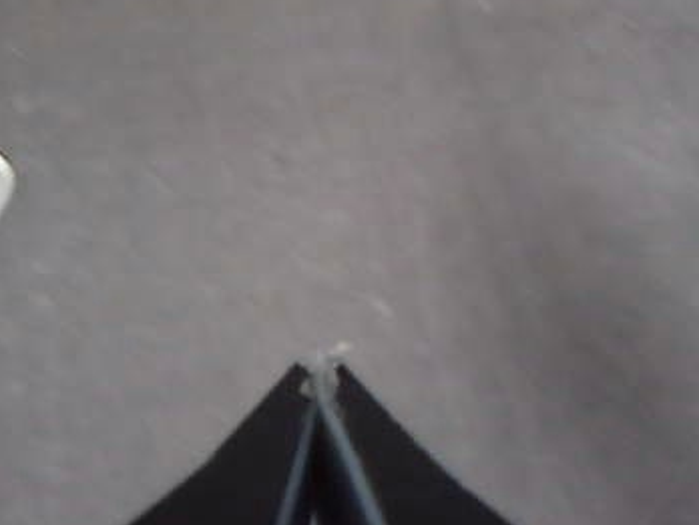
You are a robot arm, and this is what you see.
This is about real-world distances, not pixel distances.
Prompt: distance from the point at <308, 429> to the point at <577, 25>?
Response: approximately 63.6 centimetres

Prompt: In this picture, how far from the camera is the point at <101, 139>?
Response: approximately 61.6 centimetres

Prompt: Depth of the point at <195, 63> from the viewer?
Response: approximately 65.6 centimetres

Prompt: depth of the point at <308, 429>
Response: approximately 10.9 centimetres

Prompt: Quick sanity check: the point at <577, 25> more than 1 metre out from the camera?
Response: no

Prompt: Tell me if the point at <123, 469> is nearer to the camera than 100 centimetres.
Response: yes

